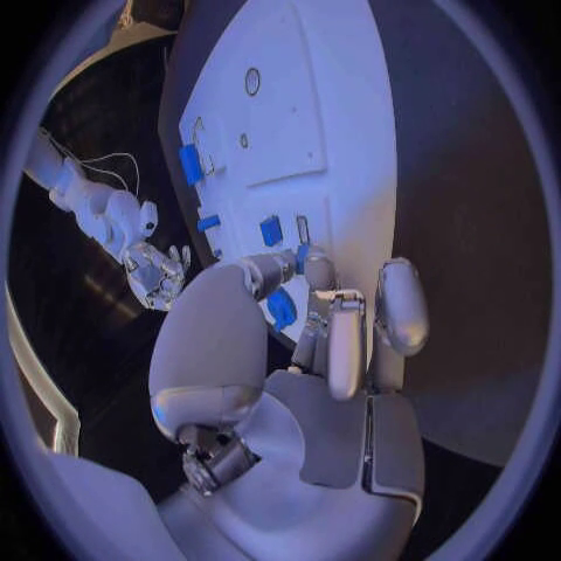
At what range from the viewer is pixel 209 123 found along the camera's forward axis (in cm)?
17.2

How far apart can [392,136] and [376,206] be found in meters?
0.042

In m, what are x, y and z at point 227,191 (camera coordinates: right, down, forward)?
(-0.086, -0.111, 0.222)

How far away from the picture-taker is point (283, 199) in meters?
0.155

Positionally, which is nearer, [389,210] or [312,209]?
[389,210]

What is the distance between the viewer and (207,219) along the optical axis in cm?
25.7

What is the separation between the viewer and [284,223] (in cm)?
17.0

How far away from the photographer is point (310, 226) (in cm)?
14.8

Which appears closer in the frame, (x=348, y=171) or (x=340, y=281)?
(x=348, y=171)

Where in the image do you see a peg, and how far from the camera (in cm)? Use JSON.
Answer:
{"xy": [270, 229], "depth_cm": 16.3}

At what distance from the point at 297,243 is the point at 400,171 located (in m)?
0.113

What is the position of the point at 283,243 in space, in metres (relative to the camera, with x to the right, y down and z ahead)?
(0.000, -0.035, 0.186)

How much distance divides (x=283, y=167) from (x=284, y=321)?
0.187 meters

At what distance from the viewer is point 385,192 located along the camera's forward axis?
0.092 meters

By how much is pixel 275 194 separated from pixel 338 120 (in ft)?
0.291

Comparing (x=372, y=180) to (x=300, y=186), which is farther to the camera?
(x=300, y=186)

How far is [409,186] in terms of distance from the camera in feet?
0.261

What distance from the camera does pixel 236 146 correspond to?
6.41 inches
